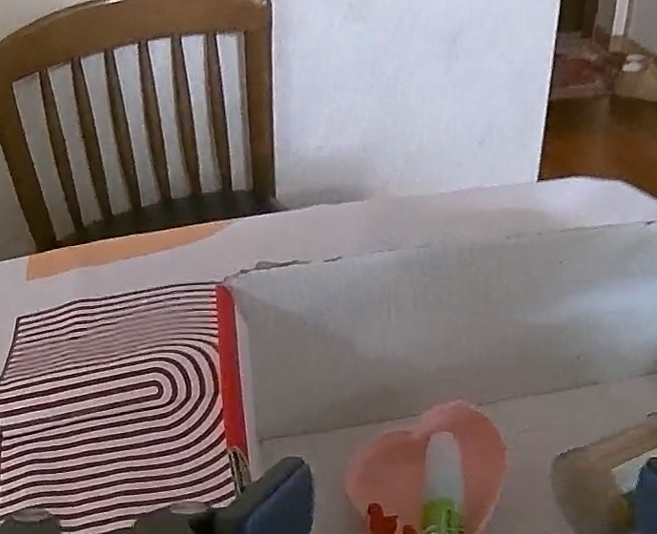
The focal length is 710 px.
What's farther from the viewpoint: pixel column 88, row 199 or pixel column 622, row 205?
pixel column 88, row 199
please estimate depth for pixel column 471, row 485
310 mm
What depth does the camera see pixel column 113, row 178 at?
1143 mm
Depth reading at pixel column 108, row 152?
1120 mm
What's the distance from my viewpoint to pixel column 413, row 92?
1226 mm
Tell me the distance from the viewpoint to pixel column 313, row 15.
1106 mm
